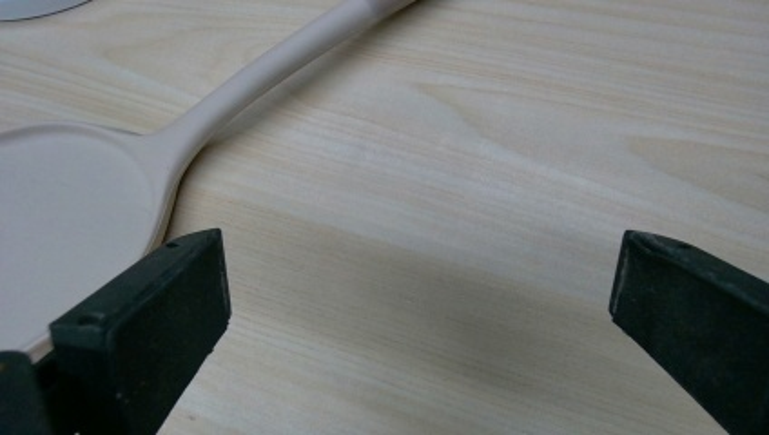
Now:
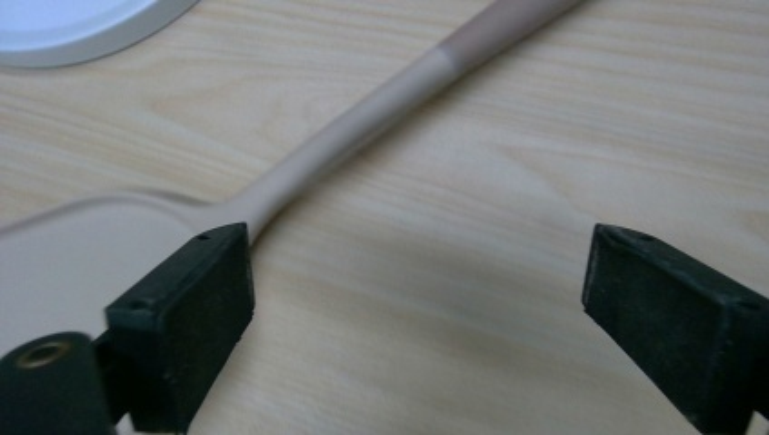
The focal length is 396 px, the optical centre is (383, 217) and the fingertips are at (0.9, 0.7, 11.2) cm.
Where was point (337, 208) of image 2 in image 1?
[268, 139]
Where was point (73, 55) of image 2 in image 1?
[31, 9]
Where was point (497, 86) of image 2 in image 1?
[416, 32]
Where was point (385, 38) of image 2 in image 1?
out of view
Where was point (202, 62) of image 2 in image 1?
[153, 15]
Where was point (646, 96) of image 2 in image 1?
[549, 40]
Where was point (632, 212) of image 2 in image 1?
[531, 139]
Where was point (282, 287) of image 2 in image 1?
[215, 210]
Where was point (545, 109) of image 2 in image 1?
[458, 52]
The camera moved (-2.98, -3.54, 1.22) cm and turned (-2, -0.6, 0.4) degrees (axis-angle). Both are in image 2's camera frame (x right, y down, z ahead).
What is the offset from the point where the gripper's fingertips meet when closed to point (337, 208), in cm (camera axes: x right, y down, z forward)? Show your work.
Same point in image 1: (268, 139)
Lens distortion: small
With the camera's turn undone = (268, 139) rotated by (2, 0.6, -0.4) degrees = (271, 126)
Parallax in y = 126 − 208 = -82 px
Pixels from centre = 126 − 217 = -91 px
Depth = (focal length × move down − pixels from centre × move ahead) / parallax = (396 × (-3.54) − (-91) × 1.22) / (-82) = (-1401.84 − (-111.02)) / (-82) = -1290.82 / (-82) = 15.7 cm
Right of the camera = (x − centre x) × depth / focal length = (337 − 383) × 15.7 / 396 = -1.8 cm
Down from the camera = (y − centre y) × depth / focal length = (208 − 217) × 15.7 / 396 = -0.4 cm
From the fingertips = (right, down, depth) − fingertips = (-1.8, -0.4, 15.7) − (0.9, 0.7, 11.2) = (-2.7, -1.1, 4.5) cm
Between the fingers? no
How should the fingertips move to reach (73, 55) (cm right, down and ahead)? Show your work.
Same point in image 1: (31, 9)
Lens distortion: small
With the camera's turn undone = (31, 9) rotated by (2, 0.6, -0.4) degrees = (30, -4)
Parallax in y = -4 − 55 = -59 px
Pixels from centre = -4 − 217 = -221 px
Depth = (focal length × move down − pixels from centre × move ahead) / parallax = (396 × (-3.54) − (-221) × 1.22) / (-59) = (-1401.84 − (-269.62)) / (-59) = -1132.22 / (-59) = 19.2 cm
Right of the camera ≈ -15.2 cm
Down from the camera ≈ -8.0 cm
From the fingertips = (right, down, depth) − fingertips = (-15.2, -8.0, 19.2) − (0.9, 0.7, 11.2) = (-16.1, -8.7, 8.0) cm
Between the fingers? no
